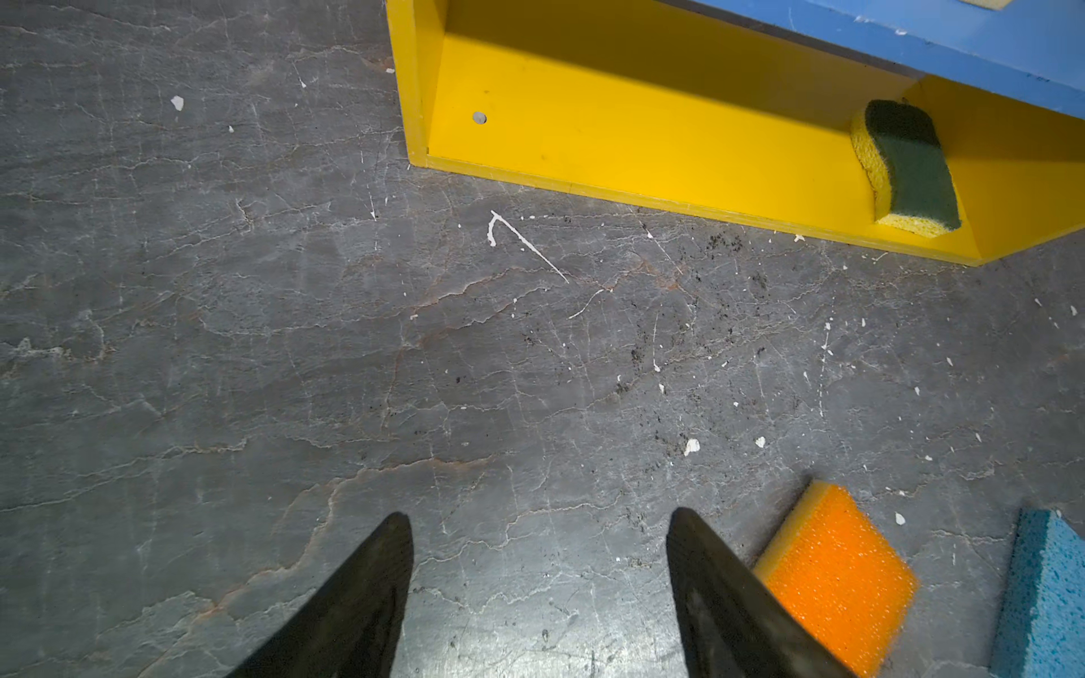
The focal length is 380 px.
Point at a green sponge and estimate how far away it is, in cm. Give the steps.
Pixel: (894, 139)
Edges: (883, 100), (924, 235)
Span in the image = √((924 − 883)² + (235 − 100)²) = 141 px
True span ≈ 12.0 cm
Depth = focal length × true span ÷ span in the image = 380 × 12.0 ÷ 141 = 32.3 cm
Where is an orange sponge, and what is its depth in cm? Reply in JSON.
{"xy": [830, 568], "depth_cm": 21.8}
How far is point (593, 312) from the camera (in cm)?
25.6
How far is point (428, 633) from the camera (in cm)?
18.6
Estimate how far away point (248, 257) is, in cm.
21.8
